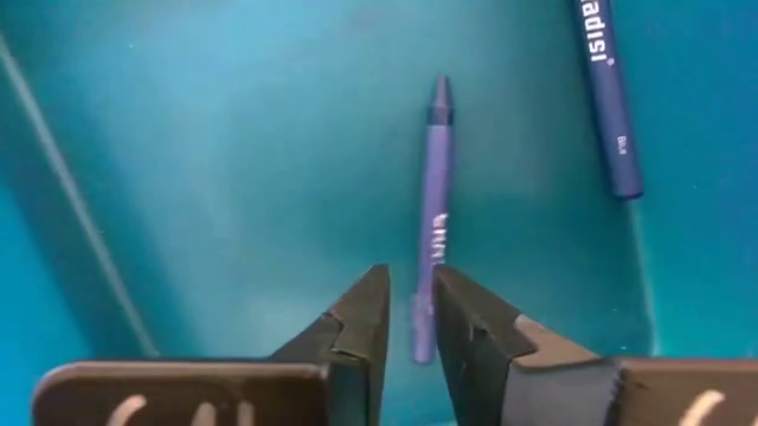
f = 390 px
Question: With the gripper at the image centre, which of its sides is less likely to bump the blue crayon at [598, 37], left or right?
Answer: Left.

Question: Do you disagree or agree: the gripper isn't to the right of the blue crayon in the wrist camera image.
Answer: Agree.

